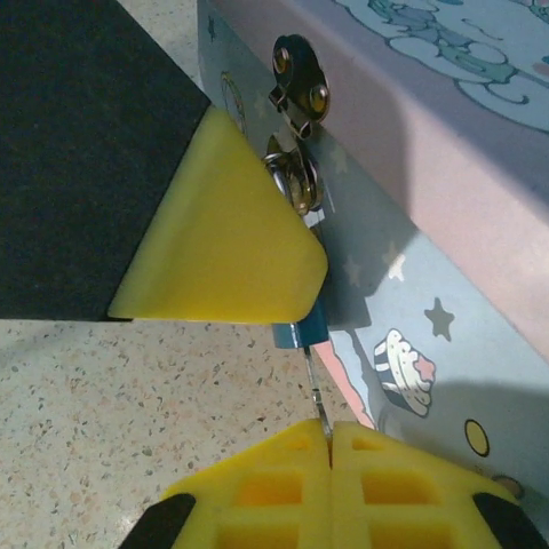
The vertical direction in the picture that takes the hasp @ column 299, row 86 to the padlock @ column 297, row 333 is down.
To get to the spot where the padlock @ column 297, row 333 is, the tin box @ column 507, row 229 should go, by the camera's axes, 1.1 inches left, 0.7 inches down and 1.6 inches forward.
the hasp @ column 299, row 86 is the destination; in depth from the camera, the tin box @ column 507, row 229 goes farther
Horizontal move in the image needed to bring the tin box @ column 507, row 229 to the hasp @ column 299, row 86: left.
